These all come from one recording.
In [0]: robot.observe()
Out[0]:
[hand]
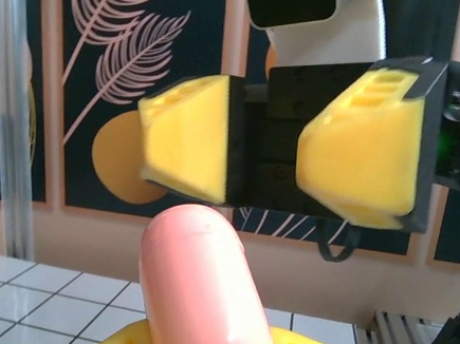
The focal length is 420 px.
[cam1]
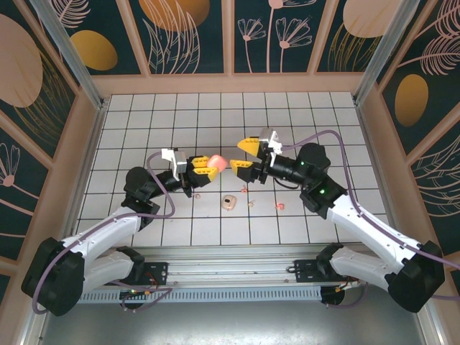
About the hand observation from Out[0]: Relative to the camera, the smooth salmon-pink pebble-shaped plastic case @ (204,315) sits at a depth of 66 mm.
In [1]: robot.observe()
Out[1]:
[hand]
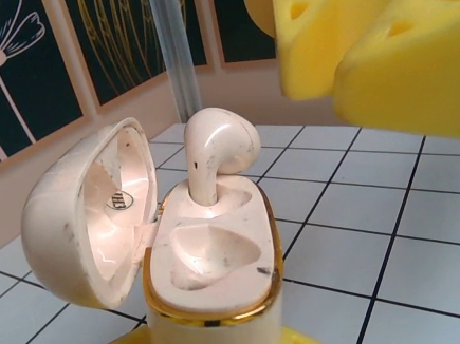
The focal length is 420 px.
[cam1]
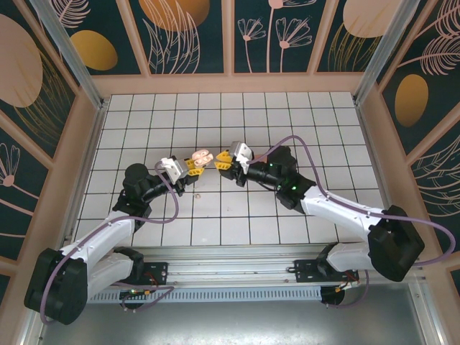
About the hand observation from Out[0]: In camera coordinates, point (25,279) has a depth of 729 mm.
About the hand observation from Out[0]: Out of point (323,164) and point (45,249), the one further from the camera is point (45,249).
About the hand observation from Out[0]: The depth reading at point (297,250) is 762 mm.
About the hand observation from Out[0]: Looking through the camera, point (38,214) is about 856 mm away.
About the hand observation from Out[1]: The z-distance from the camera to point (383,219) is 491 mm.
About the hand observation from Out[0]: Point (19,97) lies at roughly 801 mm from the camera.
